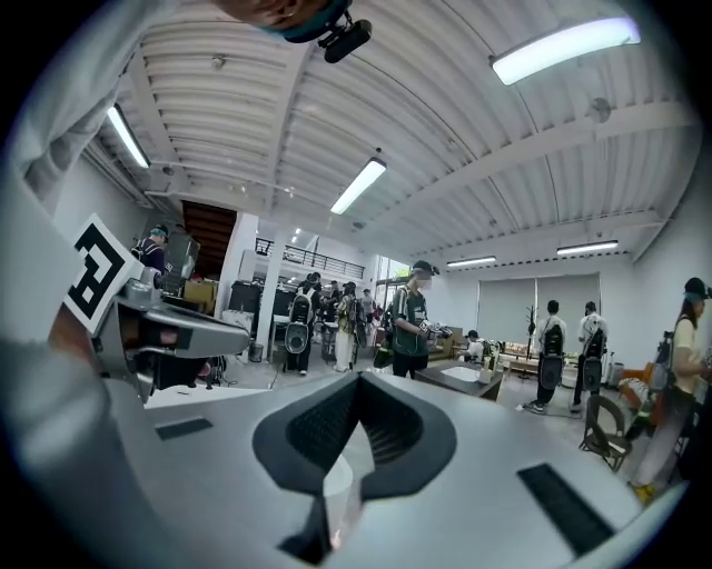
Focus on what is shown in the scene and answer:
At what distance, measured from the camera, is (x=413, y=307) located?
163.3cm

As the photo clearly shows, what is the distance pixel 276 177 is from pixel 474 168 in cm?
269.2

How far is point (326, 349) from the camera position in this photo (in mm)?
3307

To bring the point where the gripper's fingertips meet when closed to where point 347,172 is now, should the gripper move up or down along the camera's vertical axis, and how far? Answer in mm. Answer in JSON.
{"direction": "up", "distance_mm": 1588}

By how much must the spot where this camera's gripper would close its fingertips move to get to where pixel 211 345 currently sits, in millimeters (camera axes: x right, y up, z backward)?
(-130, -1, -15)

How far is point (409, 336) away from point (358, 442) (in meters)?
1.085

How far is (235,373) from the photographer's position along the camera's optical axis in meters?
1.860

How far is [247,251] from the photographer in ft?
12.245

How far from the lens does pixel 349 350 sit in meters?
2.879

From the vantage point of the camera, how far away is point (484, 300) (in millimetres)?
4168

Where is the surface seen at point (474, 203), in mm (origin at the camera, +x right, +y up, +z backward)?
(1728, 1260, -2125)

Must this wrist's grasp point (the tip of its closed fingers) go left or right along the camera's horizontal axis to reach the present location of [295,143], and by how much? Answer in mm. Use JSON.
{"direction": "left", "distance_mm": 762}

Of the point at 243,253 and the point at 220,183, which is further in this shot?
the point at 243,253

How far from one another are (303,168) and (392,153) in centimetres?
120.9

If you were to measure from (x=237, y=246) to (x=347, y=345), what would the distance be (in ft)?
9.694

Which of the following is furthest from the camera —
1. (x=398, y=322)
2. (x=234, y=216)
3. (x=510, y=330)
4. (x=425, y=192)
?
(x=510, y=330)

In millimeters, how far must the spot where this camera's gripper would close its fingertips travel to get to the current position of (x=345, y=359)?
3021

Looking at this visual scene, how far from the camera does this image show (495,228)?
255.0cm

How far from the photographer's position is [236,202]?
2532 millimetres

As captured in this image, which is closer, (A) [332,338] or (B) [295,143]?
(B) [295,143]

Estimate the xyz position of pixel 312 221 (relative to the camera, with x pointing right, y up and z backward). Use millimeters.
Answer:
(-999, 1346, -3283)

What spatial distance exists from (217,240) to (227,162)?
211.2 centimetres

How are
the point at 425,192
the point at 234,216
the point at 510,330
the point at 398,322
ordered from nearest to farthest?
the point at 398,322 < the point at 425,192 < the point at 234,216 < the point at 510,330

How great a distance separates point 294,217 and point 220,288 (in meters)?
1.942

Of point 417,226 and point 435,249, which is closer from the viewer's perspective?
point 417,226

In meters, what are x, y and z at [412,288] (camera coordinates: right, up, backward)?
(0.540, -0.017, -1.720)

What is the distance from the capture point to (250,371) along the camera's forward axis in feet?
6.791
